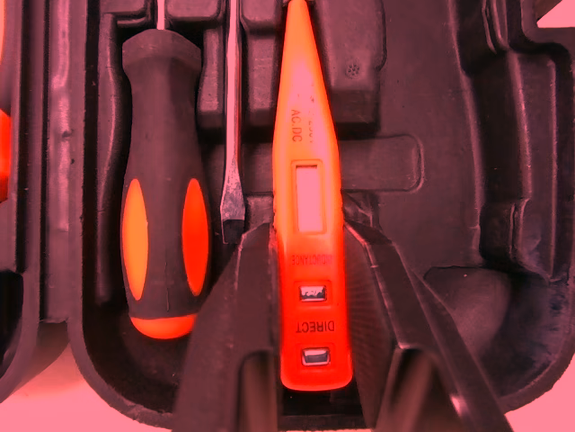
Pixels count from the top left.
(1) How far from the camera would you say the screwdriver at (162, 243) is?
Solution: ~0.10 meters
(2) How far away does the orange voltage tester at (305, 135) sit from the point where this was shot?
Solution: ~0.10 meters
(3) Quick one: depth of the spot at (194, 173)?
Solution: ~0.10 meters
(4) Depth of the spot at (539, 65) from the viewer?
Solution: ~0.10 meters
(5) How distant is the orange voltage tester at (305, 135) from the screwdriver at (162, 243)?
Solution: ~0.05 meters
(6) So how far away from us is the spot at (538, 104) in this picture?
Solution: ~0.10 meters
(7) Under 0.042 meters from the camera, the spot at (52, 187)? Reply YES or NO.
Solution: NO
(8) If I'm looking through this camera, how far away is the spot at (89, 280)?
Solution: ~0.10 meters
